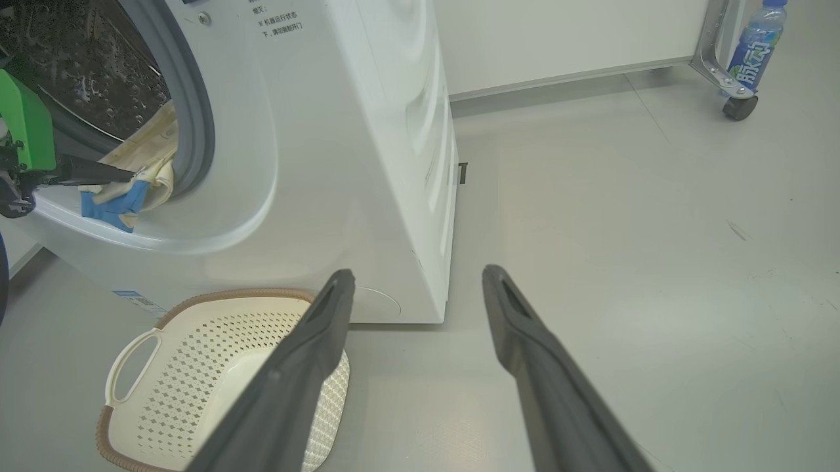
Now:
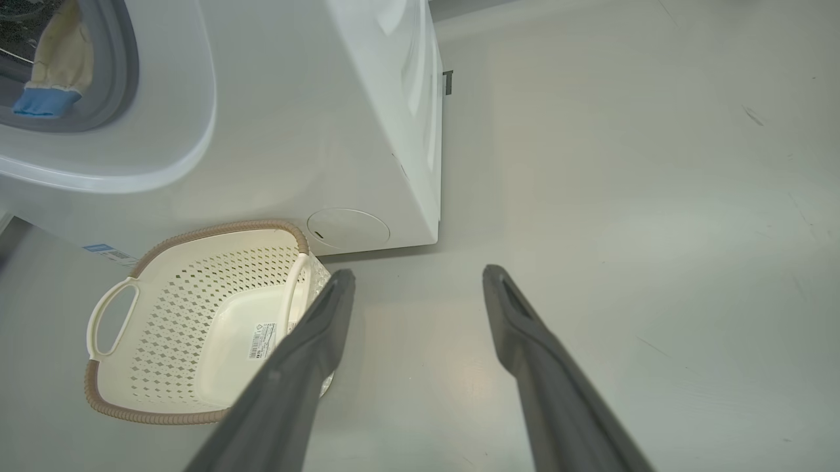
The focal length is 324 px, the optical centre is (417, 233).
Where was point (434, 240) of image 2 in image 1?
[441, 319]
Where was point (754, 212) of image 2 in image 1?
[737, 320]
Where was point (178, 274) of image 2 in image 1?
[199, 328]
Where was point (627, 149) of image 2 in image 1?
[621, 250]
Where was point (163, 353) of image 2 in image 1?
[170, 404]
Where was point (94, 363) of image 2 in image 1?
[109, 409]
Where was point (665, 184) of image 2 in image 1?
[655, 286]
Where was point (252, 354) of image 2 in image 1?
hidden
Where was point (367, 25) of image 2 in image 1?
[402, 151]
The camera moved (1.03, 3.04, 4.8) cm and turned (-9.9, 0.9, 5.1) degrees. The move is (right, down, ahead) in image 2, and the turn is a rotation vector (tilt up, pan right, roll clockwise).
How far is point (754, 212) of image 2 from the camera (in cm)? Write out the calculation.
Same point in image 1: (737, 320)
Lens distortion: too large to triangulate
Estimated depth: about 36.7 cm
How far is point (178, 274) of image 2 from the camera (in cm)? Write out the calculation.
Same point in image 1: (199, 328)
Lens distortion: small
With the camera's turn undone = (199, 328) rotated by (9.9, -0.9, -5.1) degrees = (207, 289)
Shift in x = 207 - 178 = 29 px
Pixels from centre = 207 - 417 = -210 px
Depth = (focal length * move right - pixels from centre * move ahead) / shift = (324 * 1.03 - (-210) * 4.8) / 29 = (333.72 - (-1008)) / 29 = 1341.72 / 29 = 46.3 cm
